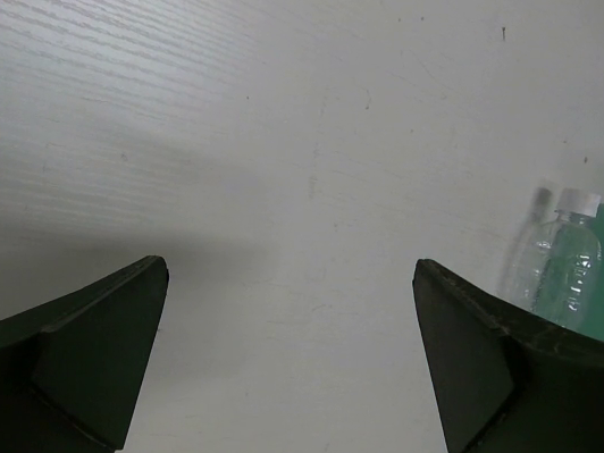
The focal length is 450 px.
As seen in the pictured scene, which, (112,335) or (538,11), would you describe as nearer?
(112,335)

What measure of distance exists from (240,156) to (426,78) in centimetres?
14.0

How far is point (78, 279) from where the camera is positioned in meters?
0.19

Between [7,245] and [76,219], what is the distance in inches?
1.05

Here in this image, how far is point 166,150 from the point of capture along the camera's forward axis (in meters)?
0.20

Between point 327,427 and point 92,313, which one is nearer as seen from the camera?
point 92,313

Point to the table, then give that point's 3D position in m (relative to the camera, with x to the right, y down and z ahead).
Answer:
(291, 111), at (-0.006, -0.060, 0.233)

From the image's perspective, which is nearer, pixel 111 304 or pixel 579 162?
pixel 111 304

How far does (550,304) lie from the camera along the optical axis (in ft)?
1.44

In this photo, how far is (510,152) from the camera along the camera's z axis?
362 mm

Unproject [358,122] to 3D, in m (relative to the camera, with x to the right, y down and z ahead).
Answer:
(0.033, -0.061, 0.261)

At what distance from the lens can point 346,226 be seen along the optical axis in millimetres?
278

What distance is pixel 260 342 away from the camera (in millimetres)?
261

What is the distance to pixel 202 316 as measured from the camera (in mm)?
234

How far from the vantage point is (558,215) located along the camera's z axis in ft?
1.30

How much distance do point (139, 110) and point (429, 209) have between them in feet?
0.69

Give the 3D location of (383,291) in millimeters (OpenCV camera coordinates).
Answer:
(57, 45, 314)

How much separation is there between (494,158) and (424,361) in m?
0.17
